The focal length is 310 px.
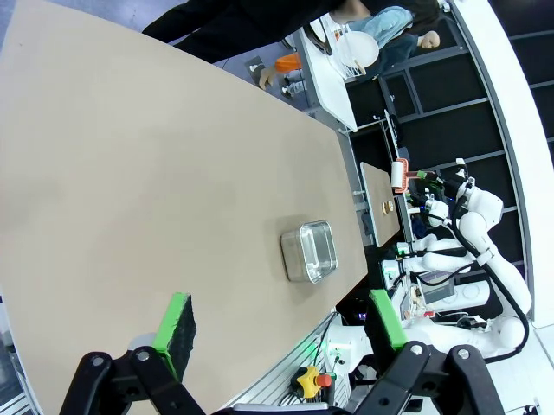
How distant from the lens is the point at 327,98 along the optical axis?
133.0 centimetres

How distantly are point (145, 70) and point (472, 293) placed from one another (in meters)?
4.847

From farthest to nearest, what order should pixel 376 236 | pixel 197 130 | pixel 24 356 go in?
pixel 376 236 > pixel 197 130 > pixel 24 356

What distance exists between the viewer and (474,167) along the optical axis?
3.666 metres

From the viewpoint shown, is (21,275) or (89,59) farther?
(89,59)

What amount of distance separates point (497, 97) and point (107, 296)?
4.415 metres

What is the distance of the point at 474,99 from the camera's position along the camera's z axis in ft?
11.498

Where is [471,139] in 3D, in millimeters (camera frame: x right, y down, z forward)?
(2644, -990, 3631)

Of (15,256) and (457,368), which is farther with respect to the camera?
(15,256)

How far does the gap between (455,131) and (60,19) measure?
450.1 cm

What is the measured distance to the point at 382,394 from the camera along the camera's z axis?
8.0 centimetres

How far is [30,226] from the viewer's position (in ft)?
0.799

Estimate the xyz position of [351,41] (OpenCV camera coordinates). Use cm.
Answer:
(43.3, -99.9, 161.1)

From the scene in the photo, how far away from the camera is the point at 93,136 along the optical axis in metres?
0.328

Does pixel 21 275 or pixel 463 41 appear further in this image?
pixel 463 41

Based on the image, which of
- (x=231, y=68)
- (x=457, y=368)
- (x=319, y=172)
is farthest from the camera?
(x=231, y=68)

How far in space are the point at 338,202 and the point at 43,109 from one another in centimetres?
92.1

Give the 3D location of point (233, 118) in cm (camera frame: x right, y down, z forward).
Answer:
(-8.6, -18.7, 60.2)

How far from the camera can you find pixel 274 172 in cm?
70.1

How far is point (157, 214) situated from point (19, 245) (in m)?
0.193

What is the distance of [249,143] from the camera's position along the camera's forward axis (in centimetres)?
63.5

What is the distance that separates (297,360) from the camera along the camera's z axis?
2.939 feet

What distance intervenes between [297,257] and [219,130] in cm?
28.9
